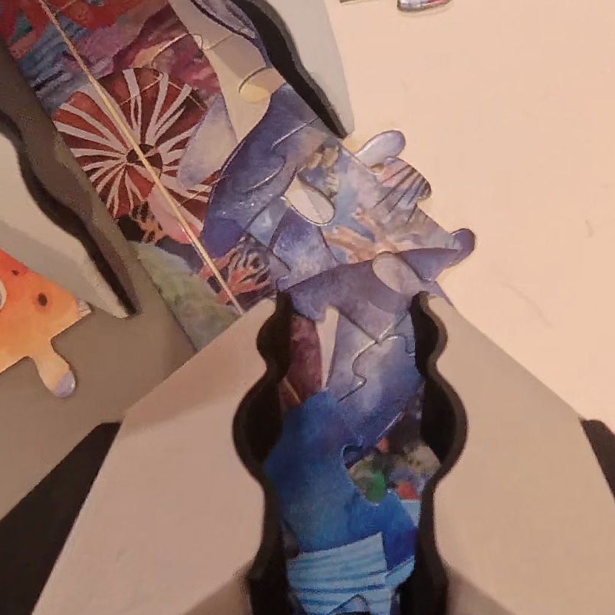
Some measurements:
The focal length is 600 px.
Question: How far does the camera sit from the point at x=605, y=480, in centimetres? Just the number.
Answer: 7.8

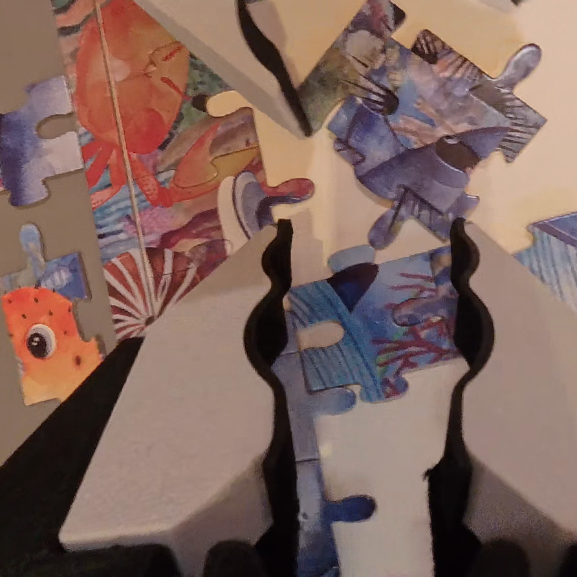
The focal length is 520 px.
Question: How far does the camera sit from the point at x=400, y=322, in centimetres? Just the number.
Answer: 16.0

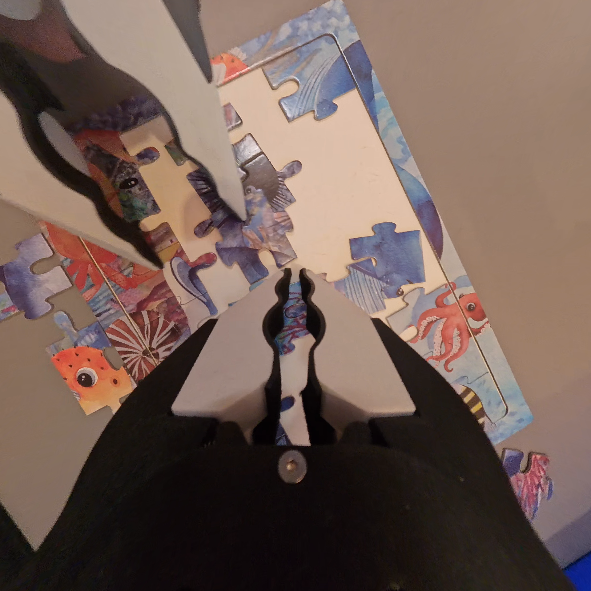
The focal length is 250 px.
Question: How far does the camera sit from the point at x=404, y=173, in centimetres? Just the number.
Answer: 15.8

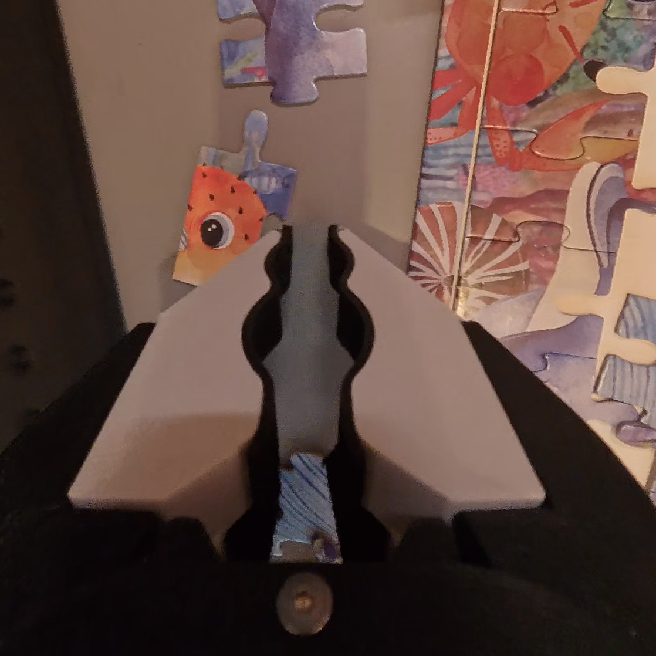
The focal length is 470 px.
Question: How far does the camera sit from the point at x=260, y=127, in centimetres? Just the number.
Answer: 14.8

